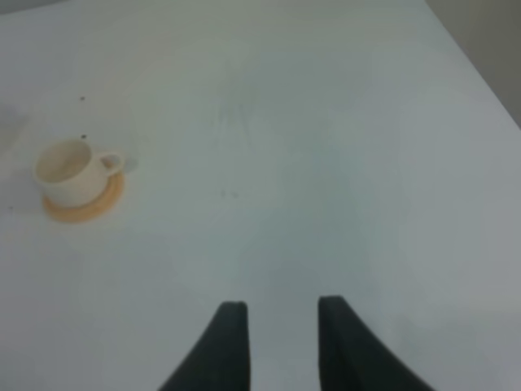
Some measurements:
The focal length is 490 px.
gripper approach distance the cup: 35.2cm
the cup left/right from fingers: 17.3cm left
